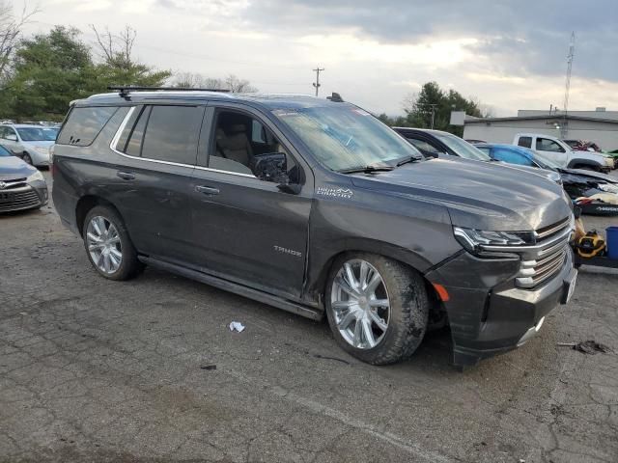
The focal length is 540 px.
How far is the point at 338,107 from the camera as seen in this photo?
5.07m

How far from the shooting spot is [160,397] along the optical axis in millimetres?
3434

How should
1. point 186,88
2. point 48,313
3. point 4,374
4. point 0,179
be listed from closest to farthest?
point 4,374
point 48,313
point 186,88
point 0,179

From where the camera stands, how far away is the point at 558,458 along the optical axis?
9.46ft

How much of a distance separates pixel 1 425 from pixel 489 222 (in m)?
3.09

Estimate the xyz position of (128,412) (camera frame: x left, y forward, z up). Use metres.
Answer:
(1.08, 3.26, -1.08)

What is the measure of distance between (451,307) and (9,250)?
6182 mm

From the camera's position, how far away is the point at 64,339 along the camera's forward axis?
4.32m

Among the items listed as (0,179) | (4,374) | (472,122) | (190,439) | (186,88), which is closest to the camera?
(190,439)

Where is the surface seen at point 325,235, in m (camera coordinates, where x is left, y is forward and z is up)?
(-0.12, 3.88, -0.03)

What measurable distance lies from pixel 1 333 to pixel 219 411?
2.28 metres

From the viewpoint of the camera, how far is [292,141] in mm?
4168

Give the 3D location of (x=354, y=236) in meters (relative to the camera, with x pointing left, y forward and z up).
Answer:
(-0.31, 3.71, -0.04)

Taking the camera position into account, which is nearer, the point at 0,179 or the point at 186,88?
the point at 186,88

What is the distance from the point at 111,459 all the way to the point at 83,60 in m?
45.7

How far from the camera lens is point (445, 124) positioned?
70500 mm

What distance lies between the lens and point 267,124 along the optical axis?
14.2 feet

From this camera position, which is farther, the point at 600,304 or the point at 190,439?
the point at 600,304

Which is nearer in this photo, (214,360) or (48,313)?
(214,360)

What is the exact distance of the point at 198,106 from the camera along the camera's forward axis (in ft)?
15.9

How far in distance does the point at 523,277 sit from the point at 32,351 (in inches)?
139

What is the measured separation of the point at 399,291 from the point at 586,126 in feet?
180

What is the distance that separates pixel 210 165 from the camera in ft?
15.3
